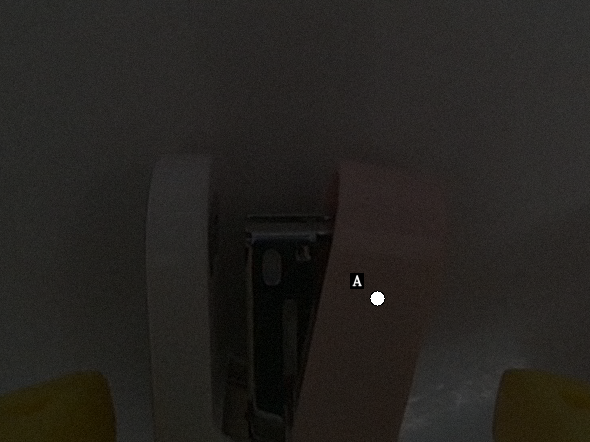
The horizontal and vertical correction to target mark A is 1 cm to the right and 2 cm up.
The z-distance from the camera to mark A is 9 cm.
